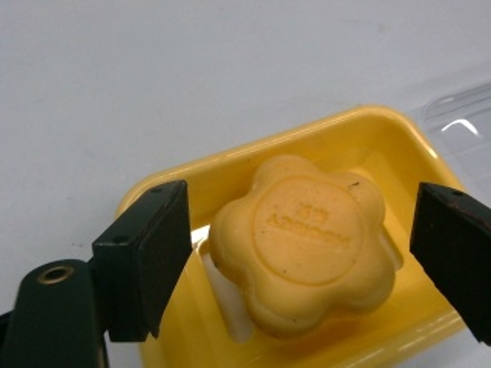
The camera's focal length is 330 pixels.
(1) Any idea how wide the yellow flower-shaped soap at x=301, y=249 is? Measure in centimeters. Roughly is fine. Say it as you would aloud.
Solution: Six centimetres.
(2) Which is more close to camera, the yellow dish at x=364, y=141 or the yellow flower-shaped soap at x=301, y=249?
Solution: The yellow flower-shaped soap.
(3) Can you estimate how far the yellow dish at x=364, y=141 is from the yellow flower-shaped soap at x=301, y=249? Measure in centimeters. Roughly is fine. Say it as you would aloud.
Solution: Seven centimetres.
